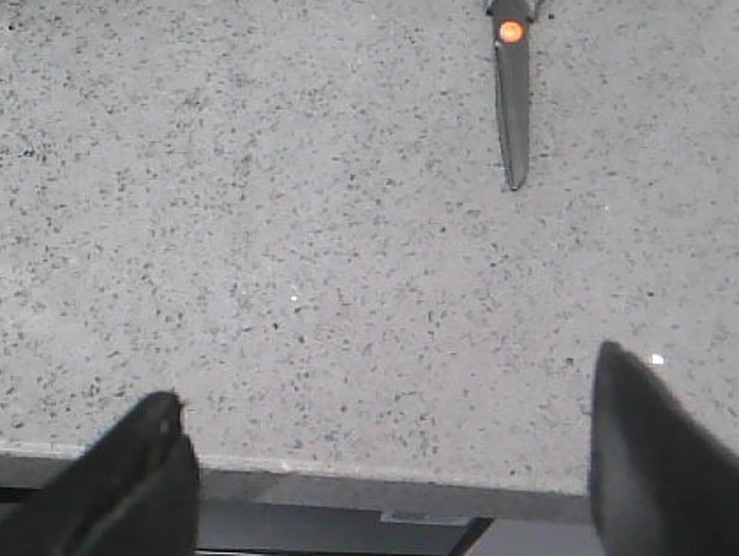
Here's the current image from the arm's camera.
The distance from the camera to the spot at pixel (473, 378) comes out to 0.301m.
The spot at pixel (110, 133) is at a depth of 0.333m.
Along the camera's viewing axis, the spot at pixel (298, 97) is 0.352m out.
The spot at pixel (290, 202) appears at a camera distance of 0.327m.
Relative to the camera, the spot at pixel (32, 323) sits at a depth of 0.294m.
